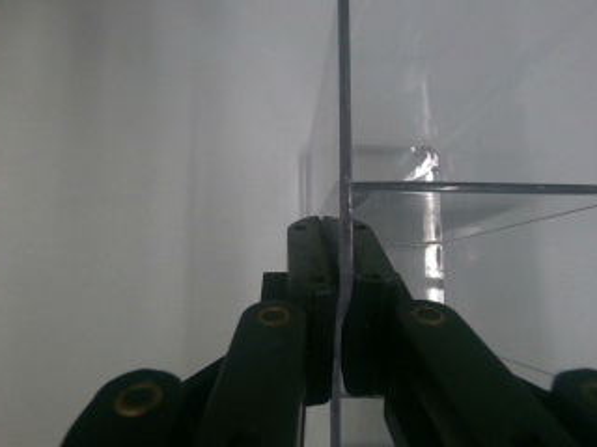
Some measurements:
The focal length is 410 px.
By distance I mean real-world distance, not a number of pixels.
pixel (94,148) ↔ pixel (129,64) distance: 4.2 cm.
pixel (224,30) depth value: 18.9 cm.
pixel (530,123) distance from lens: 19.1 cm.
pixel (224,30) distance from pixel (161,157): 6.8 cm.
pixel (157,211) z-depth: 17.3 cm.
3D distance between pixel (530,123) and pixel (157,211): 17.4 cm.
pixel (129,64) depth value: 18.3 cm.
